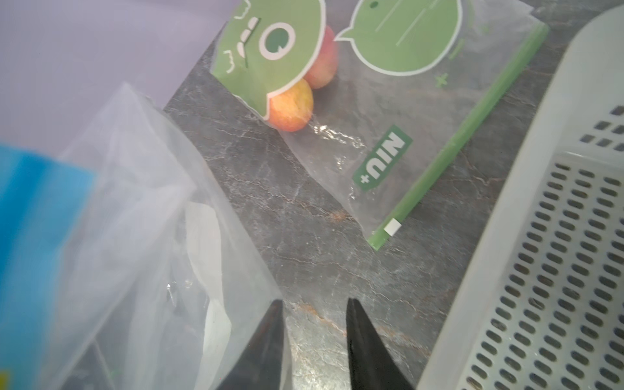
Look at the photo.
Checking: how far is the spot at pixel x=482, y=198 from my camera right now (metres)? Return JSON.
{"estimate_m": 0.213}
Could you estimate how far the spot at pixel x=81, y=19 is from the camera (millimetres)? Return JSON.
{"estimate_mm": 342}
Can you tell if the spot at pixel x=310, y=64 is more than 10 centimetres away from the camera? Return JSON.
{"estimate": true}
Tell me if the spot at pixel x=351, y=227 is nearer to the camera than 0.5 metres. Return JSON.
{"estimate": true}
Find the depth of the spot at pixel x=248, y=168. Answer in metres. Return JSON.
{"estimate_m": 0.321}
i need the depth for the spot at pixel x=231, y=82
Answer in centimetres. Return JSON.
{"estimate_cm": 29.4}
